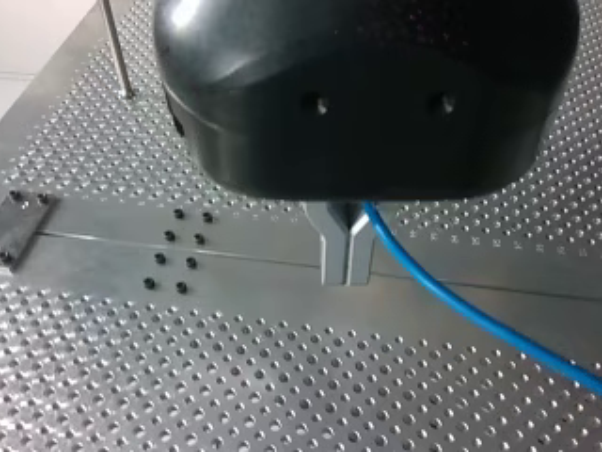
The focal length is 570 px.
Is pixel (46,151) further away from the camera than pixel (576,292)?
Answer: Yes
Pixel (29,134) vs pixel (119,362): is the first one nearer the camera?
Answer: No
Checking: how far is pixel (102,358) from my camera right now?
Answer: Approximately 469 mm
Could you work out the distance between pixel (294,234) and pixel (580,313)?
Answer: Approximately 269 mm
Estimate depth: pixel (580,313).
Answer: Approximately 501 mm
What's the distance between pixel (46,151) and pixel (576,292)?
Answer: Approximately 570 mm
how far is pixel (29,134) from pixel (119,362) in real life
Answer: Approximately 340 mm
For this image, determine the depth of pixel (294,234).
Answer: Approximately 564 mm
